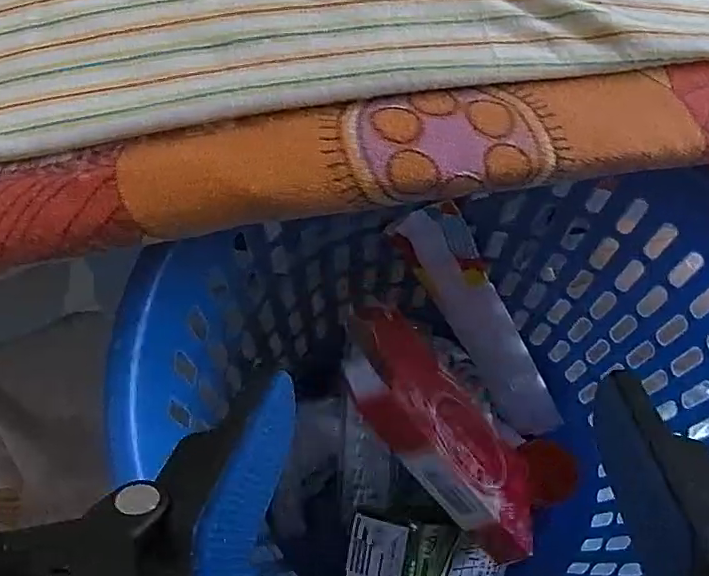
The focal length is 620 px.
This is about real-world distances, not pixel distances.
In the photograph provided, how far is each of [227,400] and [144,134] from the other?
16.5 centimetres

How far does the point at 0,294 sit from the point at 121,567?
382 millimetres

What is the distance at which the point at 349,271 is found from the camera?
333 mm

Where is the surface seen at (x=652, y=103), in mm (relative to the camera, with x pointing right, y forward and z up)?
(87, 160, 54)

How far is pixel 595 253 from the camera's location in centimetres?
29.2

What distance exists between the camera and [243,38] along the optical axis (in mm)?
150

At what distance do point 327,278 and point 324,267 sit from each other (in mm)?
12

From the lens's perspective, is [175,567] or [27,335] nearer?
[175,567]

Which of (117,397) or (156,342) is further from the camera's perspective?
(156,342)

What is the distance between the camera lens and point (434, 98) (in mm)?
152

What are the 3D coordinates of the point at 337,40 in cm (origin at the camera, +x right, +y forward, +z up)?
(-0.6, 15.2, 6.4)

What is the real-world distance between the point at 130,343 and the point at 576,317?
0.25 meters

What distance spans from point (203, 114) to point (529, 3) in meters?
0.10

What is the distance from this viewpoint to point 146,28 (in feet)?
0.48

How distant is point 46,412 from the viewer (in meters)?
0.41

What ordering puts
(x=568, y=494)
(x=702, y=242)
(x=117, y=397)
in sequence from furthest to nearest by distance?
(x=568, y=494), (x=702, y=242), (x=117, y=397)

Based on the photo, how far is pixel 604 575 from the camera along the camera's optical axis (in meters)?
0.27

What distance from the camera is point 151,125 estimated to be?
13.9 cm

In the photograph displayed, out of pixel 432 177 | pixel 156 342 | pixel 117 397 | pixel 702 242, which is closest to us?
pixel 432 177

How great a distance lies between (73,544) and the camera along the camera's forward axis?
0.07m

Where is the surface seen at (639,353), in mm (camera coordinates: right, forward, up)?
(148, 298, -37)

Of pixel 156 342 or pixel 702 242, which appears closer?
pixel 156 342

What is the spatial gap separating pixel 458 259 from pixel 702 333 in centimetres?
13.3
